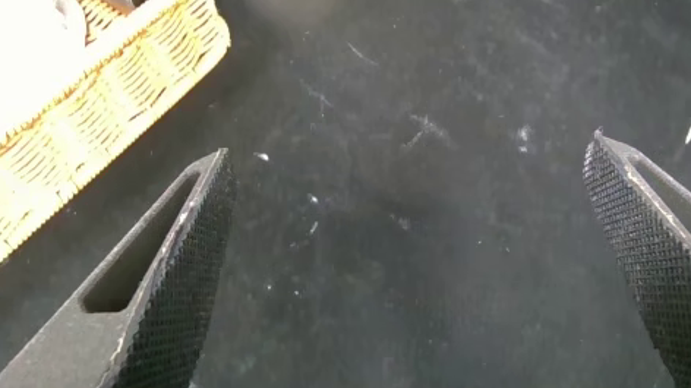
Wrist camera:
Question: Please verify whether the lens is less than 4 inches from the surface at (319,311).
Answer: nope

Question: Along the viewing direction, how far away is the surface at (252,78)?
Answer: 11.4 inches

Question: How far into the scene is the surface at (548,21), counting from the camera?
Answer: 12.2 inches

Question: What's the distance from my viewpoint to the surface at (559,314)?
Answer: 9.3 inches

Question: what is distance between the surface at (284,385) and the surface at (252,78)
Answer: 6.8 inches

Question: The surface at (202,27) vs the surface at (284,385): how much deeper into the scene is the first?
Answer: 1.7 inches

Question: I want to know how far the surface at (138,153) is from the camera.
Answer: 10.6 inches

